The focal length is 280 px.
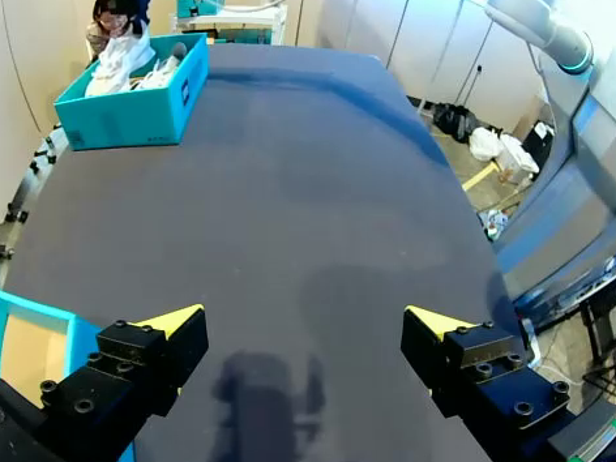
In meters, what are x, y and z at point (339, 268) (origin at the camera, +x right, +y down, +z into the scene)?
(0.049, 0.058, 0.421)

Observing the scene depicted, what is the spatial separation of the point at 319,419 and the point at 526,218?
80.9cm

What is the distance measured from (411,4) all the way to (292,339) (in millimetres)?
2354

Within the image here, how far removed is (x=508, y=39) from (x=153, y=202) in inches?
110.25

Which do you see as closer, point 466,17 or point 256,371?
point 256,371

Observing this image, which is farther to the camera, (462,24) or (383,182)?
(462,24)

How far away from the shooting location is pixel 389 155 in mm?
595

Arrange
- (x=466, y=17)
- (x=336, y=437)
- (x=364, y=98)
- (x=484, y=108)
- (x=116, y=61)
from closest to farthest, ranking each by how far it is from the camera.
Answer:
1. (x=336, y=437)
2. (x=116, y=61)
3. (x=364, y=98)
4. (x=466, y=17)
5. (x=484, y=108)

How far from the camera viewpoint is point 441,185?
567 millimetres

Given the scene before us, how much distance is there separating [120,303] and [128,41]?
0.59m

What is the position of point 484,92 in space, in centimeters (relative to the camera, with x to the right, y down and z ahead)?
(169.7, -127.6, 198.0)

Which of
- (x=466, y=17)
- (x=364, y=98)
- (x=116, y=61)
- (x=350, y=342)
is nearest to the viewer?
(x=350, y=342)

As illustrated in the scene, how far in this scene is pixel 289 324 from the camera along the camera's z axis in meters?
0.36

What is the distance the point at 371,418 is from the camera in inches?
11.75

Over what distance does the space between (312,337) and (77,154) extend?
640 millimetres

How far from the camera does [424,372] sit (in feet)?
0.29

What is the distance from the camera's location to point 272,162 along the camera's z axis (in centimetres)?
52.6

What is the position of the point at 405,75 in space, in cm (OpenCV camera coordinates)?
(87.0, -136.0, 204.9)

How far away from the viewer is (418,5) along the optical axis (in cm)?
148.6

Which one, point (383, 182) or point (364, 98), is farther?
point (364, 98)

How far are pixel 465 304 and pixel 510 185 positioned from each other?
7.342 feet

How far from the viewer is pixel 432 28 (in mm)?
1622

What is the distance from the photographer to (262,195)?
0.48 meters
